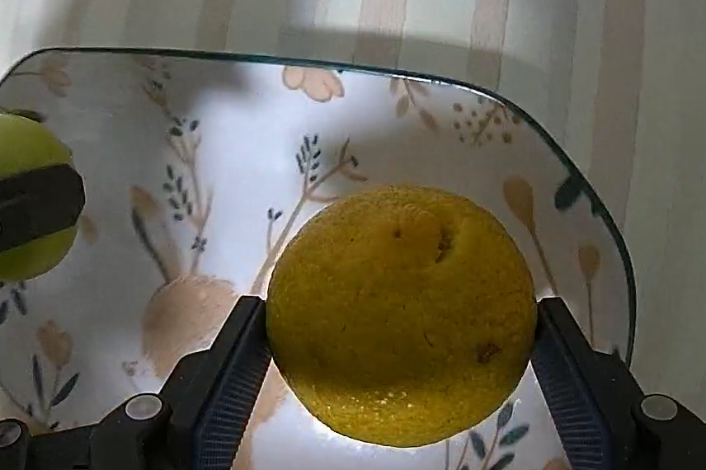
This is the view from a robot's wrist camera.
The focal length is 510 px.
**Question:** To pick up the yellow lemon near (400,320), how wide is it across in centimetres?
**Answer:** 5.3 centimeters

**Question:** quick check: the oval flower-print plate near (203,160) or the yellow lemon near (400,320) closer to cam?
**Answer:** the yellow lemon

